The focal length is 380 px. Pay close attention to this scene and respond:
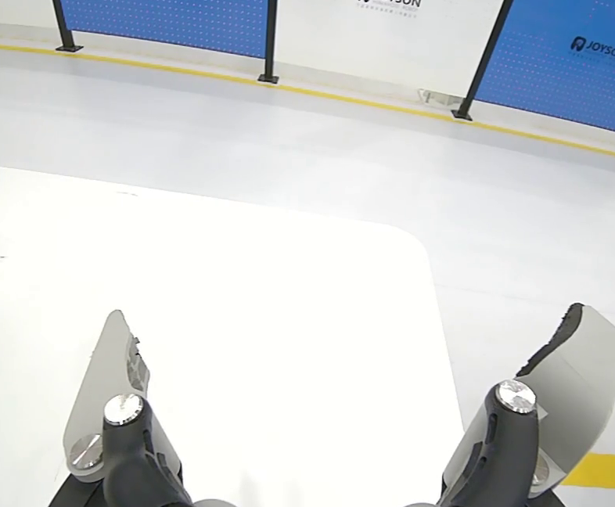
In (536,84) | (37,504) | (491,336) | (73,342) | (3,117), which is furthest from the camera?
(536,84)

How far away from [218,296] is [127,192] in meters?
0.200

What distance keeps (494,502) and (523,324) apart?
60.60 inches

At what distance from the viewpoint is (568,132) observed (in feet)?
9.028

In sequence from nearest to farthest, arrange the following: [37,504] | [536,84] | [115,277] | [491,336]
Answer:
[37,504] → [115,277] → [491,336] → [536,84]

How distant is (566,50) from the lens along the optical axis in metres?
2.407

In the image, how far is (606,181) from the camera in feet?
7.728

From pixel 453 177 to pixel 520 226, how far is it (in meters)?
0.474

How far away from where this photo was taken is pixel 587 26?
2.297 meters

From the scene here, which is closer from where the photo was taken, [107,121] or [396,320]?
[396,320]

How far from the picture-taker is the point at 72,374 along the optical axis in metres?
0.286

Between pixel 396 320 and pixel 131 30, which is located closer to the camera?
pixel 396 320

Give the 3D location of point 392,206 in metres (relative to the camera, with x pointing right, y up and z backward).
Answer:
(0.377, 0.221, -1.787)

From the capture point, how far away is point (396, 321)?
35.0cm

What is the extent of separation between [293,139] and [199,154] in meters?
0.513

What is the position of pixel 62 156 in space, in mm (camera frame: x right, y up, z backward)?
(-1121, 438, -1776)

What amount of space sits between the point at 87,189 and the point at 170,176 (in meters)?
1.358

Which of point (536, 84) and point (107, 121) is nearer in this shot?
point (107, 121)

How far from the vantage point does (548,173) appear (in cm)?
230.9

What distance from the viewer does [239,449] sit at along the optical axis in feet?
0.833

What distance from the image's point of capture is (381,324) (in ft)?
1.138

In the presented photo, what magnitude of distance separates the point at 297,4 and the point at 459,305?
2.097 m

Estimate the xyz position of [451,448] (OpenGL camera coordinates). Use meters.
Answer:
(0.104, -0.146, -0.262)
